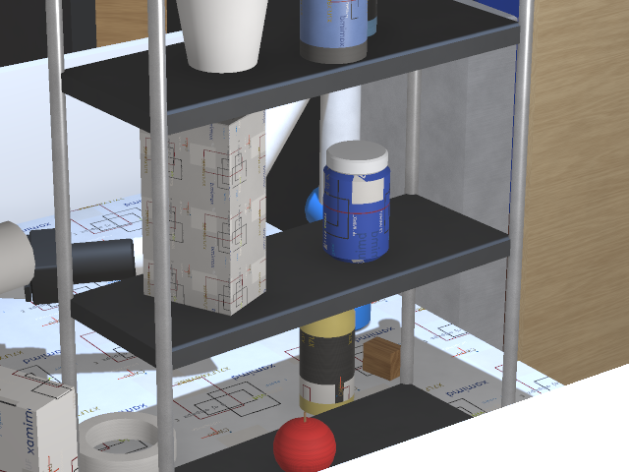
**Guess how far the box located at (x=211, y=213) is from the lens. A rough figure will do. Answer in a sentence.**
The camera sees the box located at (x=211, y=213) at a depth of 1.9 metres.

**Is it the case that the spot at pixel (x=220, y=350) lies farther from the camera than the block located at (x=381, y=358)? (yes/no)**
no

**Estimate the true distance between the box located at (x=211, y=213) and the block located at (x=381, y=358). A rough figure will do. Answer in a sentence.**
A string stretched from the box located at (x=211, y=213) to the block located at (x=381, y=358) would measure 0.5 metres.

